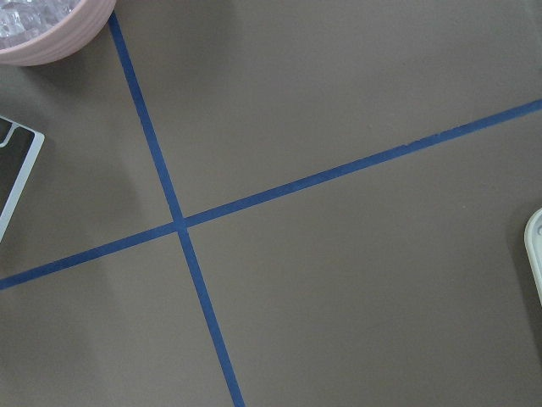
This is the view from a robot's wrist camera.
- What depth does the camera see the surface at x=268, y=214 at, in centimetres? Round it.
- 38 cm
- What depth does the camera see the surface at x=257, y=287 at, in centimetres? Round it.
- 38 cm
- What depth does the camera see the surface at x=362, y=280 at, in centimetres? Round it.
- 38 cm
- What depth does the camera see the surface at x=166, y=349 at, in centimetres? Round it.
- 38 cm
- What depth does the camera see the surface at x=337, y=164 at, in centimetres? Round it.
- 38 cm
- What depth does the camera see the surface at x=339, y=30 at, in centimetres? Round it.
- 38 cm
